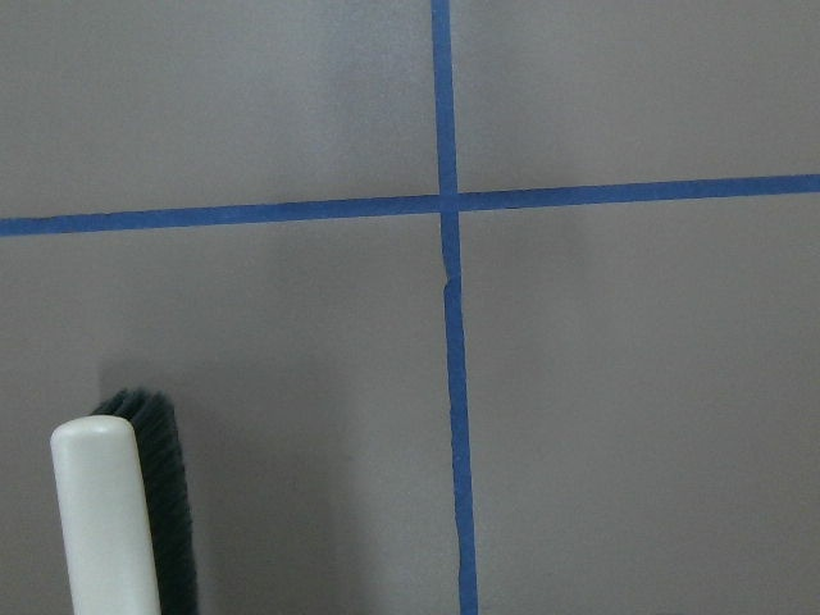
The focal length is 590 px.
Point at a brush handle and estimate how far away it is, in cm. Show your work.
Position in the image: (100, 492)
Edges: (61, 524), (146, 512)
Size in the image = √((146 - 61)² + (524 - 512)²) = 86 px
Physical size ≈ 3.8 cm
Depth = focal length · physical size / size in the image = 590 · 3.8 / 86 = 26.1 cm
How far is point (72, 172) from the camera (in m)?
0.327
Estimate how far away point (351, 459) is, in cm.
32.8
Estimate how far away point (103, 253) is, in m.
0.328
